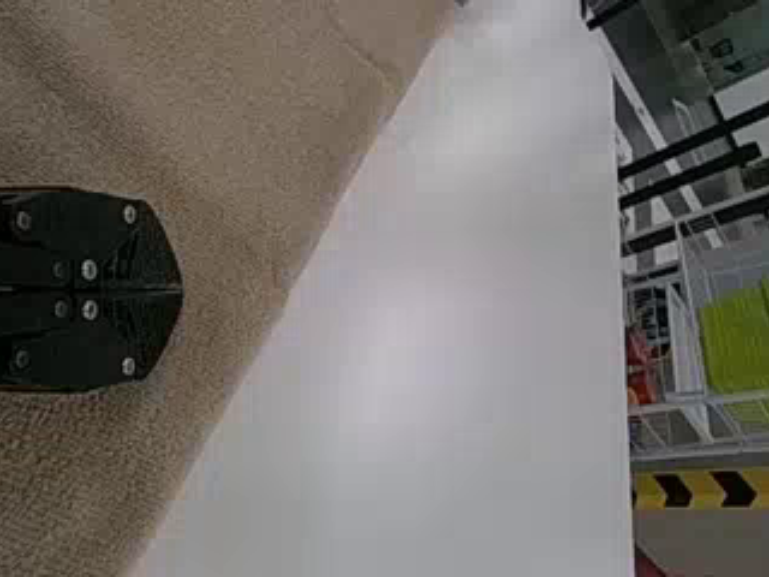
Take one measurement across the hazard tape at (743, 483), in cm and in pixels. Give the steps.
Actual size ≈ 13.3 cm
Opposite edges: (743, 470), (745, 508)
Size in pixels = √((745 − 743)² + (508 − 470)²) = 38 px
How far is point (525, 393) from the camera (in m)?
0.378
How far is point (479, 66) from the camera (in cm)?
50.7
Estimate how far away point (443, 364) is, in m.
0.320
